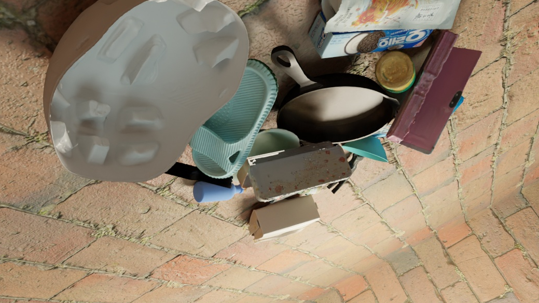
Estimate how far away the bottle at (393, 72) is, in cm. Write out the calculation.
Edges: (395, 51), (395, 93)
Physical span ≈ 8.2 cm
Span in pixels = 93 - 51 = 42 px
Focal length ≈ 480 px
Distance = focal length × physical span / span in pixels = 480 × 8.2 / 42 = 93.7 cm
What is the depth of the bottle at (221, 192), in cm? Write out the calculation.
Edges: (193, 187), (243, 191)
Physical span ≈ 11.7 cm
Span in pixels = √((243 - 193)² + (191 - 187)²) = 50 px
Distance = focal length × physical span / span in pixels = 480 × 11.7 / 50 = 112.3 cm
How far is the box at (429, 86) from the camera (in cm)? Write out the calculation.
Edges: (456, 34), (397, 142)
Physical span ≈ 24.5 cm
Span in pixels = √((456 - 397)² + (142 - 34)²) = 123 px
Distance = focal length × physical span / span in pixels = 480 × 24.5 / 123 = 95.6 cm
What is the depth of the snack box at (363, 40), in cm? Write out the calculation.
Edges: (310, 27), (421, 45)
Physical span ≈ 19.4 cm
Span in pixels = √((421 - 310)² + (45 - 27)²) = 112 px
Distance = focal length × physical span / span in pixels = 480 × 19.4 / 112 = 83.1 cm
